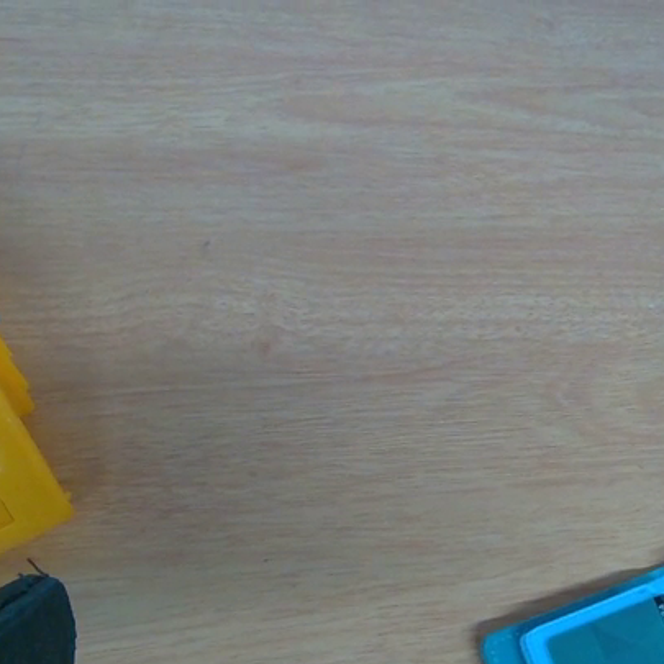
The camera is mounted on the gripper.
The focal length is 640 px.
How much does the wrist need to advance for the fingertips to be even with the grey credit card?
A) 16.8 cm B) 8.7 cm
B
Give the lateral move that would center the gripper on the grey credit card.
A) left by 8.2 cm B) right by 8.2 cm
B
How much up or down, in gripper terms, separates the jaws' aim from the grey credit card?
A) down by 10.8 cm B) up by 10.8 cm
A
